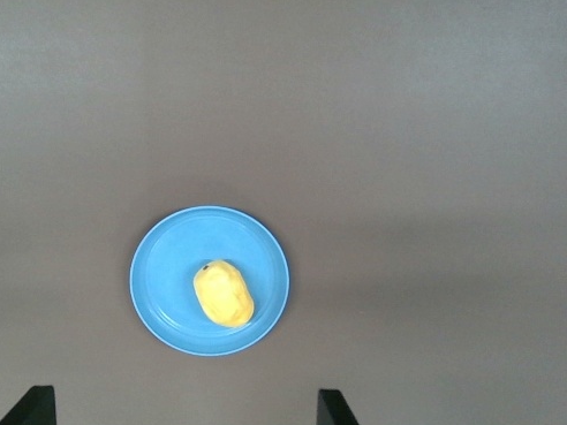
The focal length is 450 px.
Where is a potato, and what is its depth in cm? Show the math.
Location: (220, 287)
Endpoints: (208, 264), (239, 326)
Span in pixels = √((239 − 208)² + (326 − 264)²) = 69 px
Actual span ≈ 8.6 cm
Depth = focal length × actual span / span in pixels = 450 × 8.6 / 69 = 56.1 cm
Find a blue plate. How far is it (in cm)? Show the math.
Location: (197, 235)
Endpoints: (130, 281), (288, 281)
Span in pixels = 288 − 130 = 158 px
Actual span ≈ 19.7 cm
Depth = focal length × actual span / span in pixels = 450 × 19.7 / 158 = 56.1 cm
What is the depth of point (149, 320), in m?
0.572
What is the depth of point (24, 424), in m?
0.125
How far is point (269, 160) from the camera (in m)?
0.537
